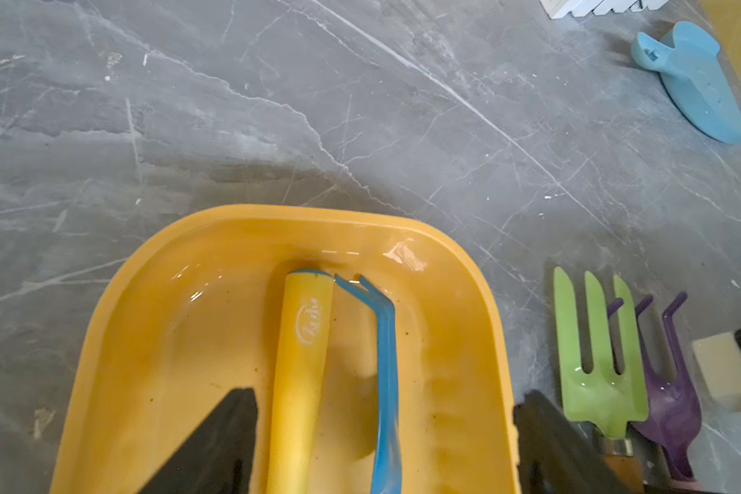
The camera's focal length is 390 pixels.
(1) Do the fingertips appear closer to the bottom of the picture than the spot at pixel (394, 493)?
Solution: nope
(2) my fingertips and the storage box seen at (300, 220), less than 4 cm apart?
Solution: nope
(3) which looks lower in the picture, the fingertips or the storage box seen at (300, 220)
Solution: the fingertips
